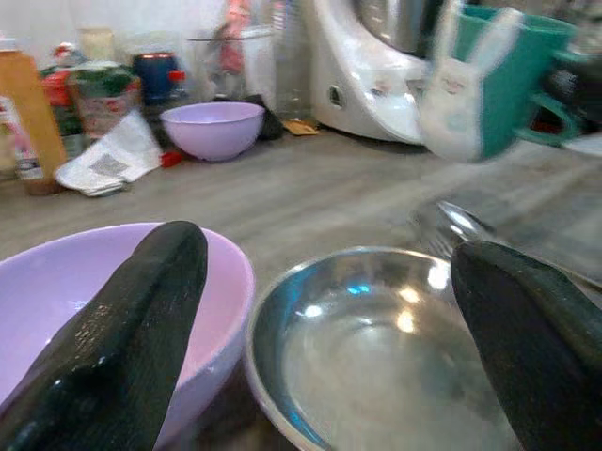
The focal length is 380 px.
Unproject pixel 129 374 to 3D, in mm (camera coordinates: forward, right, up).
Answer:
(60, -28, -24)

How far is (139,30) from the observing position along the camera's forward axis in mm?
608

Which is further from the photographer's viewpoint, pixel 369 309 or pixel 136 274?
pixel 369 309

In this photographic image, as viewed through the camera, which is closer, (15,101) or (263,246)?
(263,246)

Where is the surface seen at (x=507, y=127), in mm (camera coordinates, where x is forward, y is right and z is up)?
(257, 136, 65)

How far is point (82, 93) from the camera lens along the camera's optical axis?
47.6 cm

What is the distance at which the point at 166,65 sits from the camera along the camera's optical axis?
1.934 ft

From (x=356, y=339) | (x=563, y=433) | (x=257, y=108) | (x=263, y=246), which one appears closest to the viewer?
(x=563, y=433)

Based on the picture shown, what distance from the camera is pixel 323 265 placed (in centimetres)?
25.7

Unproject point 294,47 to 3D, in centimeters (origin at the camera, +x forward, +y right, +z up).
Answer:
(69.3, -2.0, 32.0)

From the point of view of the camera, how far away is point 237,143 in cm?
53.7

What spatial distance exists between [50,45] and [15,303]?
1.744 feet

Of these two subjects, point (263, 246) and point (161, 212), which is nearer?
point (263, 246)

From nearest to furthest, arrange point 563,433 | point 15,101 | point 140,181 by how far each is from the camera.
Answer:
point 563,433 < point 15,101 < point 140,181

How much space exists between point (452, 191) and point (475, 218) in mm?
99

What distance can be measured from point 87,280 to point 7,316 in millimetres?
42

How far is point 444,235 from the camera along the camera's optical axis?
0.338 m

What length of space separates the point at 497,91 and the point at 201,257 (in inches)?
8.97

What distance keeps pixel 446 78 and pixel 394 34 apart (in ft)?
1.280

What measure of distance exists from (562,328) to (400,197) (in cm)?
37.2

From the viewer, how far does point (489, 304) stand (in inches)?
3.28

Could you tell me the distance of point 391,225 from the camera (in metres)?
0.370

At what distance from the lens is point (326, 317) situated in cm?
24.0
